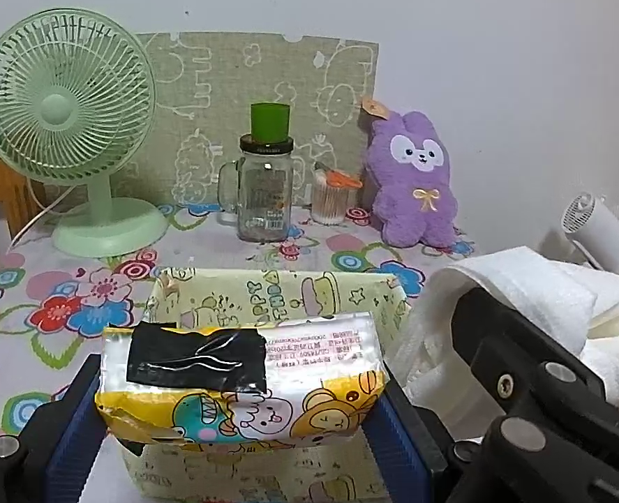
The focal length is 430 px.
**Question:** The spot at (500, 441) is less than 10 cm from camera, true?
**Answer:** yep

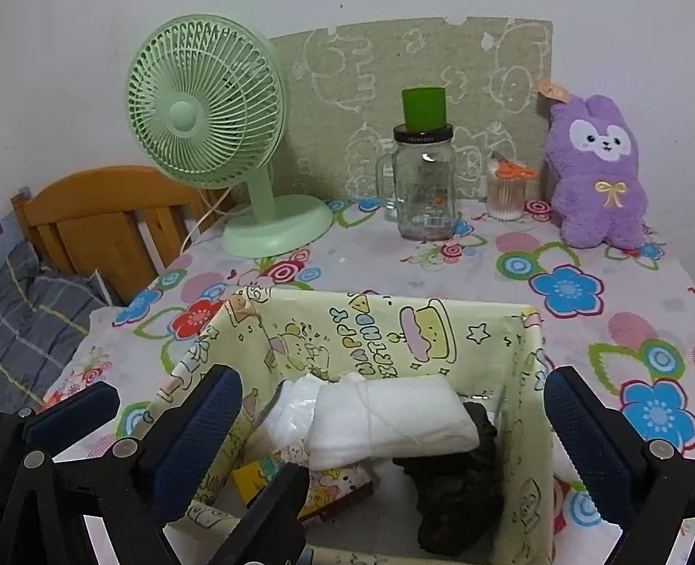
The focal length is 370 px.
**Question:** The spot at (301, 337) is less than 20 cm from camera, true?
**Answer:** nope

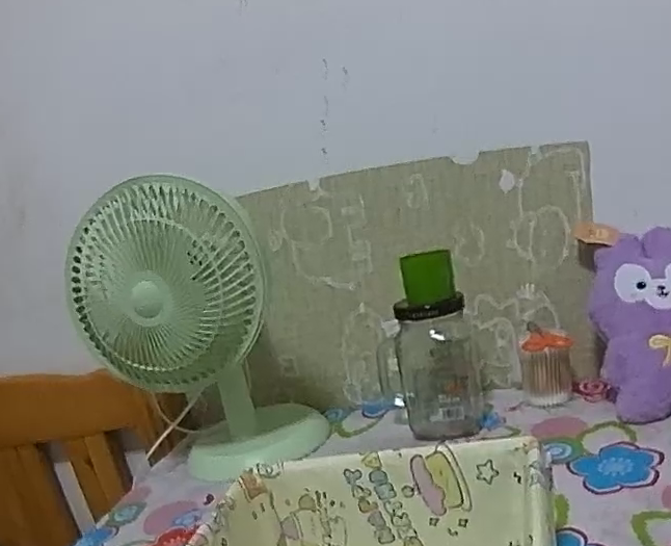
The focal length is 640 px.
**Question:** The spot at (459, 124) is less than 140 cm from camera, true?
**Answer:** yep

